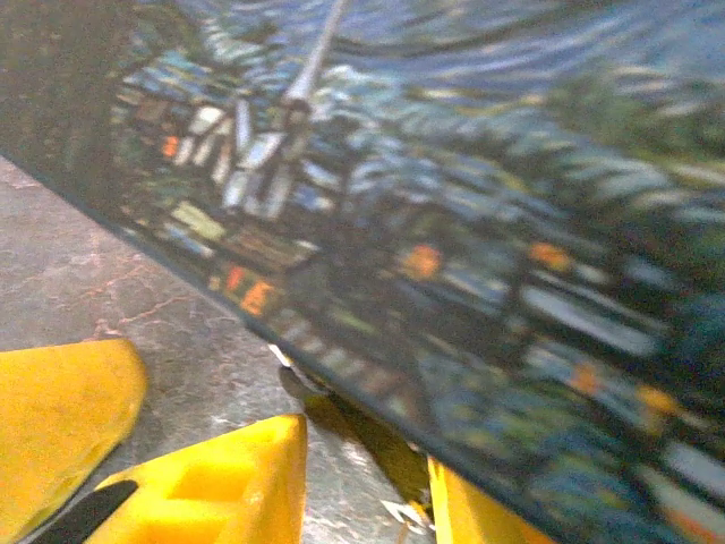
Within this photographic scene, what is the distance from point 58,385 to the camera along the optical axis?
120 millimetres

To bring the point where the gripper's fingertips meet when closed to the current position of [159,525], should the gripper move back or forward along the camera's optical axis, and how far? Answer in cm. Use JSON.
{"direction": "back", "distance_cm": 3.5}

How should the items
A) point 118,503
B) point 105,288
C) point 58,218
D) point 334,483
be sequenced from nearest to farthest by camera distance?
1. point 118,503
2. point 334,483
3. point 105,288
4. point 58,218

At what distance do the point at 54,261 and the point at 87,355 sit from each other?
0.286ft

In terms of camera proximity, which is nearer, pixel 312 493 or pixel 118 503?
pixel 118 503

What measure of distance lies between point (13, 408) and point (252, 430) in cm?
8.4

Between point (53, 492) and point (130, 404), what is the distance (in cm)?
3.0

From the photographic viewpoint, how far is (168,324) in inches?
5.93

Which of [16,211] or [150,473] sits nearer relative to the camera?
[150,473]

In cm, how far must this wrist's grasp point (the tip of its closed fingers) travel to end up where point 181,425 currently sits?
7.7

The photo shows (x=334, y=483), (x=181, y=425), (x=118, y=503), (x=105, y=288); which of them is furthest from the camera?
(x=105, y=288)

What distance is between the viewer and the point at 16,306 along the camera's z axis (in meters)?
0.189

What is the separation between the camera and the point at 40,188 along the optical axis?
20.1 centimetres

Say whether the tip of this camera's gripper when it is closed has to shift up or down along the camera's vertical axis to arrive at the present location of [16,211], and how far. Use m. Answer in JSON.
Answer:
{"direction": "up", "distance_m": 0.062}

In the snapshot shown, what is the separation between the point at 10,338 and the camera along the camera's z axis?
0.187 meters

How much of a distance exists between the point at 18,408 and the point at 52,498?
26 mm

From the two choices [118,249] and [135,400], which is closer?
[135,400]

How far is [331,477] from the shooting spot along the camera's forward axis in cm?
11.6

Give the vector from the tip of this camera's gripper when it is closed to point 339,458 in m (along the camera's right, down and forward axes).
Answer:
(-0.008, 0.015, 0.023)

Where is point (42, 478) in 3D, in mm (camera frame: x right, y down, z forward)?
(-87, 56, 117)

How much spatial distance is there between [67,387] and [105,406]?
12 millimetres

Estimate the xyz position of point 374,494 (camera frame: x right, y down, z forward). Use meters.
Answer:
(0.002, 0.057, 0.110)

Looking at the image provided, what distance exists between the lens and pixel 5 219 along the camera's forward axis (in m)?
0.207

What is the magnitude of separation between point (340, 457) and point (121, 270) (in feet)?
0.362

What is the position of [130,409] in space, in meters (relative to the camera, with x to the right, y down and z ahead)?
(-0.065, 0.039, 0.121)

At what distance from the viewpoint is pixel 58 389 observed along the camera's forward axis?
12.0 centimetres

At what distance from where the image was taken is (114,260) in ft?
0.554
